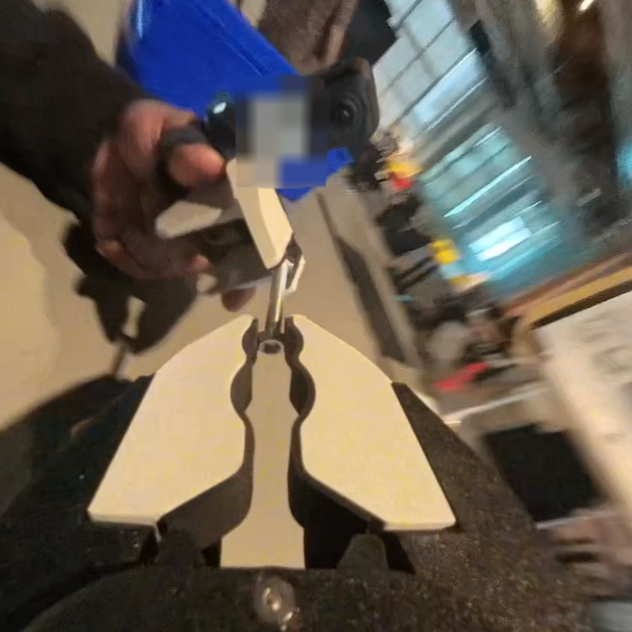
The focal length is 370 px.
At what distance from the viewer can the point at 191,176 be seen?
0.167 meters

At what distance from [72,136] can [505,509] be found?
0.878ft

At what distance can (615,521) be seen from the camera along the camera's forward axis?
3076 millimetres

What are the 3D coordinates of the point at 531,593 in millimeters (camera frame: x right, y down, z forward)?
(30, 40, 55)

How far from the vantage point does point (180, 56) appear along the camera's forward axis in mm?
391

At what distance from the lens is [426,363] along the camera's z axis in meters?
4.732

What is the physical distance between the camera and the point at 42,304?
7.34 inches

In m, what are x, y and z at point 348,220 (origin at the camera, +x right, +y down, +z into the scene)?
(0.058, -0.193, 0.792)

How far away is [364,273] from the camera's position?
679 millimetres

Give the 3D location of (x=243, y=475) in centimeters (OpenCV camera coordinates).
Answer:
(-1.5, 3.2, 6.9)

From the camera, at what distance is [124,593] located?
4.3 cm

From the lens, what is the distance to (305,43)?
6.966ft

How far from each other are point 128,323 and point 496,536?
0.225 meters

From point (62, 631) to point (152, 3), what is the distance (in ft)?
2.133

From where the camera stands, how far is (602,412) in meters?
0.444

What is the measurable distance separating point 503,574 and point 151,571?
0.052 metres
